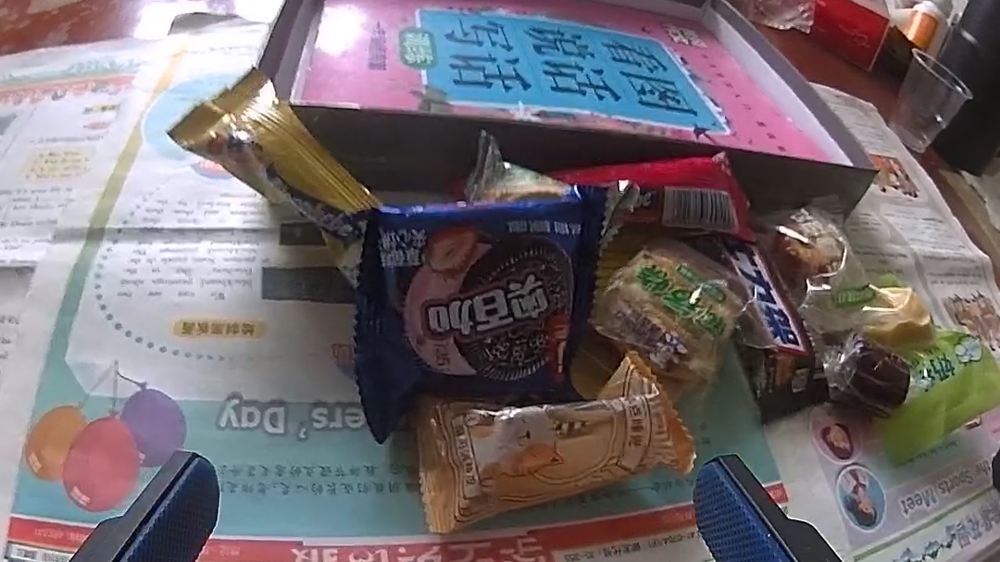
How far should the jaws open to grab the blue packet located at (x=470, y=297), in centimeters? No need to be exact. I'd say 7 centimeters.
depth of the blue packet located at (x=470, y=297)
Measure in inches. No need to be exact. Roughly 6 inches.
